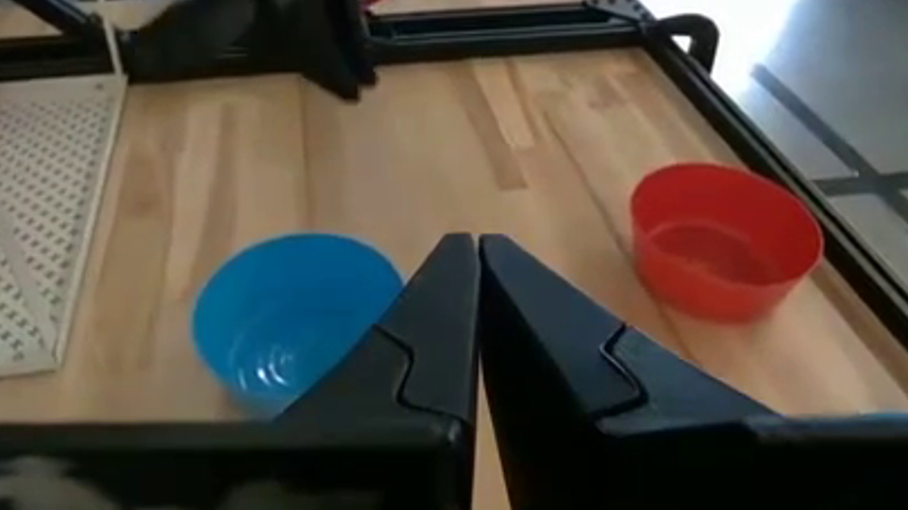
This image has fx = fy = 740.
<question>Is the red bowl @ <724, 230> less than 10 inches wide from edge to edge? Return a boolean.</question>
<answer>true</answer>
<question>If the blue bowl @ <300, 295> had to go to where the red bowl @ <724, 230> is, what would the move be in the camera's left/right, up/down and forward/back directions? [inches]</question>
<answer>11 inches right, 1 inch up and 3 inches forward</answer>
